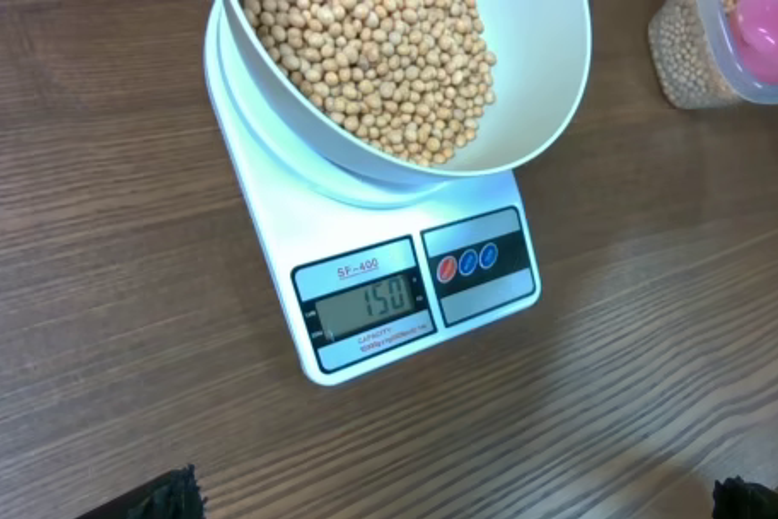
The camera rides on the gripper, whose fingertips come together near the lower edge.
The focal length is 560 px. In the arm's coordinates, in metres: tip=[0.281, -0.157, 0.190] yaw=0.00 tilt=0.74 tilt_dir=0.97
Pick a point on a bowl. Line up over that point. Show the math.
Bowl: at (536, 34)
Going straight down, the gripper lands at: (279, 423)
Offset right in the image ≈ 0.105 m
Offset up in the image ≈ 0.199 m
Image right, in the arm's axes = (cos(yaw), sin(yaw)) = (cos(0.00), sin(0.00)) = (1.000, 0.000)
Image up, in the arm's axes = (-sin(yaw), cos(yaw)) = (0.000, 1.000)
Move = offset right * image right + offset up * image up = 0.105 * (1.000, 0.000) + 0.199 * (0.000, 1.000) = (0.105, 0.199) m
Goal = tip + move = (0.281, -0.157) + (0.105, 0.199) = (0.386, 0.042) m
Length of the move = sqrt(0.105^2 + 0.199^2) = 0.225 m
Already lined up (within 0.02 m)? 0.225 >= 0.02, so no
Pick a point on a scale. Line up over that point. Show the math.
Scale: at (400, 262)
Going straight down, the gripper lands at: (279, 423)
Offset right in the image ≈ 0.054 m
Offset up in the image ≈ 0.084 m
Image right, in the arm's axes = (cos(yaw), sin(yaw)) = (cos(0.00), sin(0.00)) = (1.000, 0.000)
Image up, in the arm's axes = (-sin(yaw), cos(yaw)) = (0.000, 1.000)
Move = offset right * image right + offset up * image up = 0.054 * (1.000, 0.000) + 0.084 * (0.000, 1.000) = (0.054, 0.084) m
Goal = tip + move = (0.281, -0.157) + (0.054, 0.084) = (0.335, -0.073) m
Length of the move = sqrt(0.054^2 + 0.084^2) = 0.100 m
Already lined up (within 0.02 m)? 0.100 >= 0.02, so no
